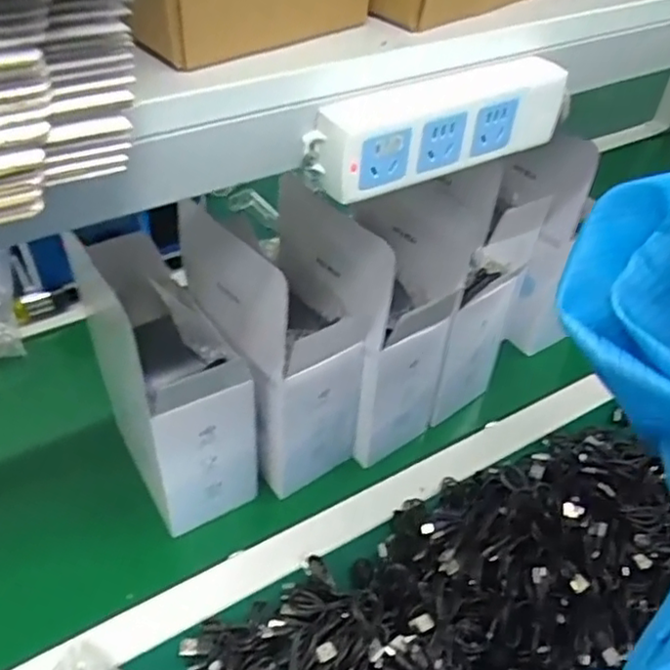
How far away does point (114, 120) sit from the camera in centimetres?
26.4

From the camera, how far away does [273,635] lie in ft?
1.821

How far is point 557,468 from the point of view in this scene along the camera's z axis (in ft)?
2.187

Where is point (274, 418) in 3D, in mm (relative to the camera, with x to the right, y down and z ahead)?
(-57, 79, 627)

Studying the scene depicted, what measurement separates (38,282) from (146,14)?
24.34 inches

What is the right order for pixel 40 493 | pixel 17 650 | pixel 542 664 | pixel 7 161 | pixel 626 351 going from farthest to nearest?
pixel 40 493 → pixel 17 650 → pixel 542 664 → pixel 626 351 → pixel 7 161

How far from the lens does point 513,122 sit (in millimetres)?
430

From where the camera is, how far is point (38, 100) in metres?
0.241

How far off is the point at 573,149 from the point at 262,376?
42.6cm

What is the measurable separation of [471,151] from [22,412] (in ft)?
2.416

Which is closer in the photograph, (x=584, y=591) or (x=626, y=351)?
(x=626, y=351)

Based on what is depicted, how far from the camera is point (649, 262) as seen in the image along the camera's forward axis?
29.6 cm

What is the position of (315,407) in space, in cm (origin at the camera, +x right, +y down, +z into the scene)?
(-1.8, 7.0, 63.4)

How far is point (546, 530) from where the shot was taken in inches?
23.50

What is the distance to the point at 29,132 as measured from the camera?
0.800 feet

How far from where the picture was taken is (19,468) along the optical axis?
2.279 ft

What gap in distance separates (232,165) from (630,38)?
344mm

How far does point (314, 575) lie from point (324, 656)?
0.084 m

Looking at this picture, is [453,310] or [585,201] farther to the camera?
[585,201]

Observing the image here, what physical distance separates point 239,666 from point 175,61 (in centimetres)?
44.9

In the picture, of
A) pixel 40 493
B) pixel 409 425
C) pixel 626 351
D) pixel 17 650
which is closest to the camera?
pixel 626 351

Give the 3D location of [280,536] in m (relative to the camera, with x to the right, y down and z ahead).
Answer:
(-0.056, 0.210, 0.687)

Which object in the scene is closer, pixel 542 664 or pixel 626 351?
pixel 626 351
